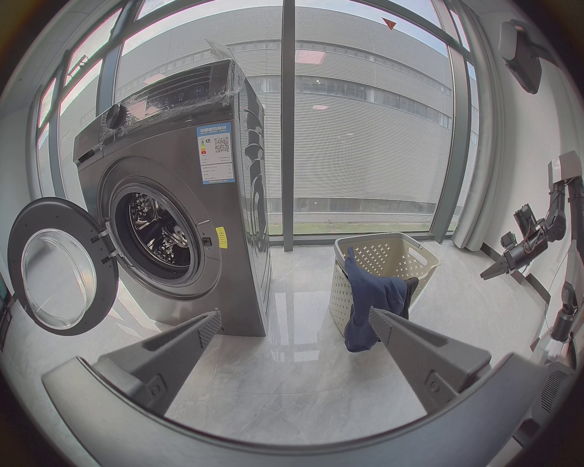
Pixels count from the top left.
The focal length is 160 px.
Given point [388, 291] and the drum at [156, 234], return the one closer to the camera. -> Point [388, 291]
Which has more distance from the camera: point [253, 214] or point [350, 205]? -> Point [350, 205]
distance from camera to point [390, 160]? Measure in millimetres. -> 1008 millimeters
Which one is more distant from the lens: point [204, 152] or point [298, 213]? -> Point [298, 213]
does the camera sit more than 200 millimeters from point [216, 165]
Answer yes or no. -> Yes
